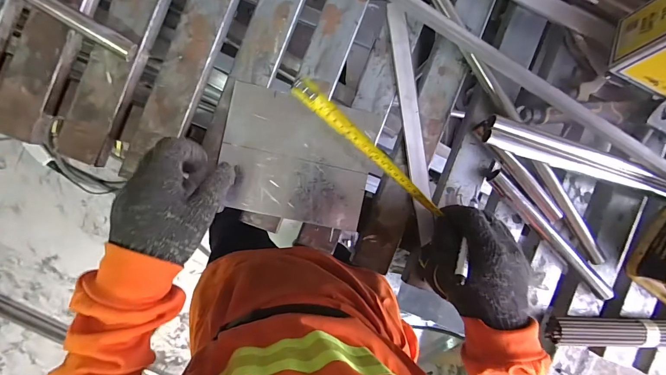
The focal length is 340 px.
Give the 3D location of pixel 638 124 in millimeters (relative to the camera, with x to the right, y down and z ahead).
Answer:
(392, -80, 439)

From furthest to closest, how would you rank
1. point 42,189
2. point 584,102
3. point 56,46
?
point 42,189 → point 584,102 → point 56,46

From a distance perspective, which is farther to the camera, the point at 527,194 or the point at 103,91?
the point at 527,194

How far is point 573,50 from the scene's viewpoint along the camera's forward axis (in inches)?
17.79

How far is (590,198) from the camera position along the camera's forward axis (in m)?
0.47

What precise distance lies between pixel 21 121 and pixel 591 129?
710 millimetres

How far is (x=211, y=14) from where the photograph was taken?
41.0cm

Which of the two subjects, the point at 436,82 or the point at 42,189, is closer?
the point at 436,82

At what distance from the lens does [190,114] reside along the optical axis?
0.42 m

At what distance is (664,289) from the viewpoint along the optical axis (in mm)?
448

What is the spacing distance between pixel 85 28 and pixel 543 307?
661 millimetres

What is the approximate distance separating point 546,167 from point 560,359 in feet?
2.95

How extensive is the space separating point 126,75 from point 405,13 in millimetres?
347

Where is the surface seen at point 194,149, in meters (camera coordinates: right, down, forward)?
(-0.147, -0.040, 0.363)

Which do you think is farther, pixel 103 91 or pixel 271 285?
pixel 271 285

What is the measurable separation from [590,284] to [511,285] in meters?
0.20

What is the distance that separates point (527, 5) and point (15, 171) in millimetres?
1600

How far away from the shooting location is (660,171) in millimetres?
438

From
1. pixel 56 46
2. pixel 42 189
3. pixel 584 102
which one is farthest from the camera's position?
pixel 42 189

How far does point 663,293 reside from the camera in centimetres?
46.1

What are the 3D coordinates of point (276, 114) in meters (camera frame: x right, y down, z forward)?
(-0.070, -0.090, 0.424)

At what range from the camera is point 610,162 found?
453mm

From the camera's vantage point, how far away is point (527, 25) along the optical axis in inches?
17.96
